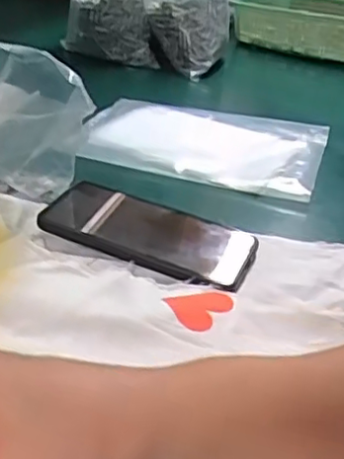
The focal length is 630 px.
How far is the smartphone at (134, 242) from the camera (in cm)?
49.4
